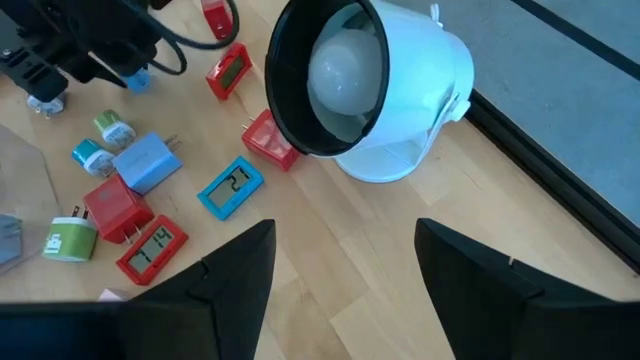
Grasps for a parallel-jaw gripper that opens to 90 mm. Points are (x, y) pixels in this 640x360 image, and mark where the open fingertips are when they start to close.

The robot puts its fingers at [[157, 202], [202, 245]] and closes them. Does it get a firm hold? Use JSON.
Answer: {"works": false, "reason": "misses"}

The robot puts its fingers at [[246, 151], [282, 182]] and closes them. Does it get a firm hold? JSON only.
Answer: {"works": false, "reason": "slips"}

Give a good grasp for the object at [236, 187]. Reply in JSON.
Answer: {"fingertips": [[216, 173], [251, 207]]}

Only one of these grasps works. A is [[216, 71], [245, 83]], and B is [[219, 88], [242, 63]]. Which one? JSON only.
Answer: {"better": "A", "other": "too_narrow"}

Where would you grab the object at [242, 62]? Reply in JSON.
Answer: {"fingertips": [[204, 95], [259, 58]]}

